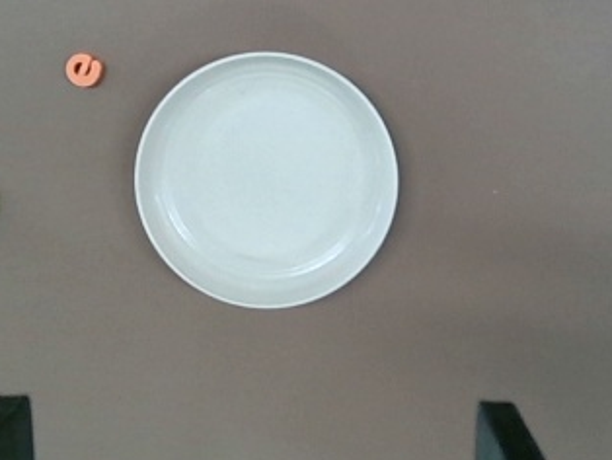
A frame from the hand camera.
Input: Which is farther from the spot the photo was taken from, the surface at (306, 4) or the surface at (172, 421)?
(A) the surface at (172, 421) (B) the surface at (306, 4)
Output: (A)
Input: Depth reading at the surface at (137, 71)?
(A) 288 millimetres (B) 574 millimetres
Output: (B)
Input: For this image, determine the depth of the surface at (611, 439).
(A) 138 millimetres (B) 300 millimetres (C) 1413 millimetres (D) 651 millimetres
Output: (D)
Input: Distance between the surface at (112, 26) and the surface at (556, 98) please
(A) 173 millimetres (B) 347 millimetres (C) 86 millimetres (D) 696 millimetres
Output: (B)
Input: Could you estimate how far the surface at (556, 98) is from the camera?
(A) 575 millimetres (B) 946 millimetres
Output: (A)
